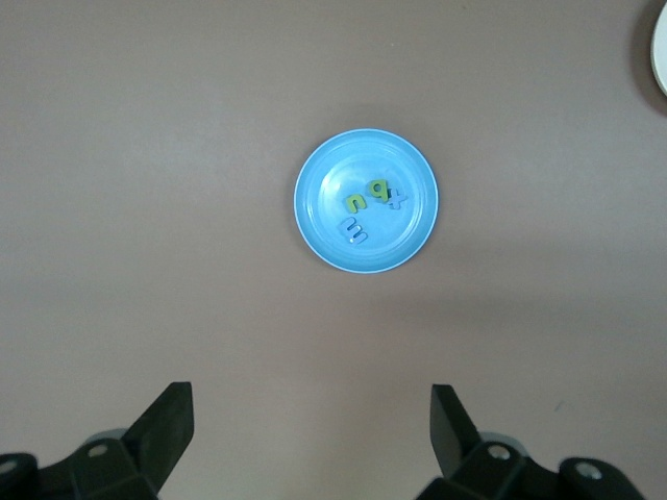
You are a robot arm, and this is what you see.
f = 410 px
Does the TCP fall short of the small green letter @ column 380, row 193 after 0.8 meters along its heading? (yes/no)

no

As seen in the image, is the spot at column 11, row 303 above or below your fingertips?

above

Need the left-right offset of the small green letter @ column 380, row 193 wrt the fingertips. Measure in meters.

0.072 meters to the right

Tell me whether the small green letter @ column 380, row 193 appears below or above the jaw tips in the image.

above

